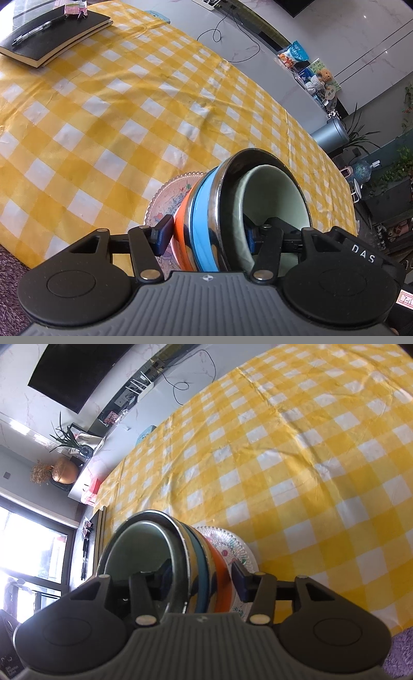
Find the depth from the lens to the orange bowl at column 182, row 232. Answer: 115 millimetres
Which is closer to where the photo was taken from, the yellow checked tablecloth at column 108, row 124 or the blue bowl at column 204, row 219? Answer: The blue bowl
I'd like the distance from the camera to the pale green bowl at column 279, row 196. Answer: 162 millimetres
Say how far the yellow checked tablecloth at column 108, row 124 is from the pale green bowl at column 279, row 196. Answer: 199 millimetres
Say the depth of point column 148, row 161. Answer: 213 millimetres
